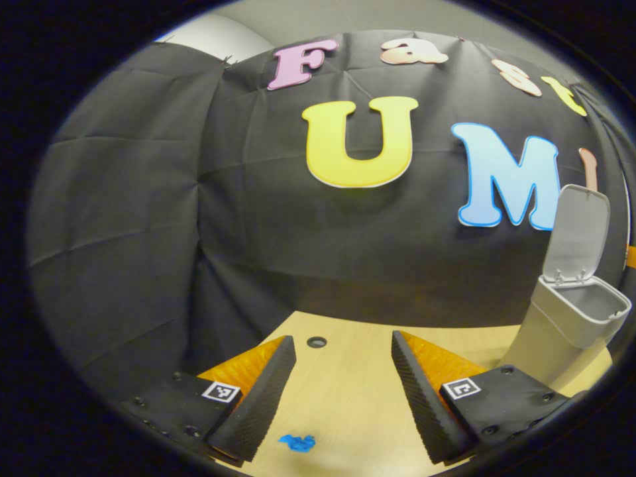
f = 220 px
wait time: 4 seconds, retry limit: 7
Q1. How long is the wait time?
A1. The wait time is 4 seconds.

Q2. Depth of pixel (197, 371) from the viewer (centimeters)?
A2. Approximately 63.4 cm

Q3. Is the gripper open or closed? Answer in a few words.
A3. The gripper is open.

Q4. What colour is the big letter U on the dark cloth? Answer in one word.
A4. Yellow

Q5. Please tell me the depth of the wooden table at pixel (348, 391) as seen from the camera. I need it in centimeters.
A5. Approximately 31.7 cm

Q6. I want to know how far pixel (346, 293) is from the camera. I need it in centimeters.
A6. Approximately 62.3 cm

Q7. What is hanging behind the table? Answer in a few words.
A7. A black cloth with letters

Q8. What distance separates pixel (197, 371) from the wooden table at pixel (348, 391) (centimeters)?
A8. Approximately 74.9 cm

